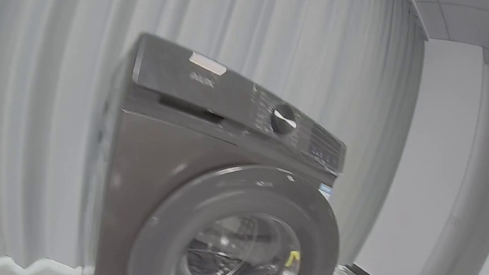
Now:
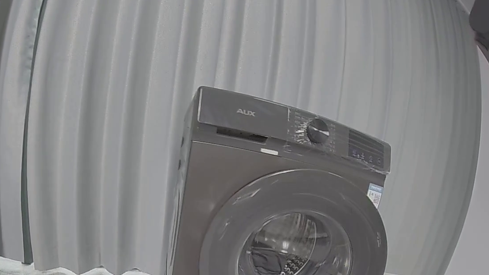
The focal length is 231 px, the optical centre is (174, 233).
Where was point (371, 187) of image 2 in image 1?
[322, 187]
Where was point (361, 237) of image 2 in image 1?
[314, 244]
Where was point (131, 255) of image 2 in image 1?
[40, 243]
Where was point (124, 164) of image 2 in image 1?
[33, 131]
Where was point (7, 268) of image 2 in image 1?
out of view
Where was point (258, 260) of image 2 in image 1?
[192, 258]
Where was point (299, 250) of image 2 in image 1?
[237, 247]
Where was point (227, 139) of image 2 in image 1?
[173, 113]
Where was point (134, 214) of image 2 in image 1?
[44, 192]
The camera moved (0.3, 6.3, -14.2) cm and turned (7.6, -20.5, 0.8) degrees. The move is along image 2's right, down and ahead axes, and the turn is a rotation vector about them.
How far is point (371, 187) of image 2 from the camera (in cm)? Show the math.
Match in image 1: (322, 187)
Lens distortion: too large to triangulate
Depth ≈ 53.8 cm
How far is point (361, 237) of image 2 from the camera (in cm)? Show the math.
Match in image 1: (314, 244)
Lens distortion: too large to triangulate
Depth ≈ 46.2 cm
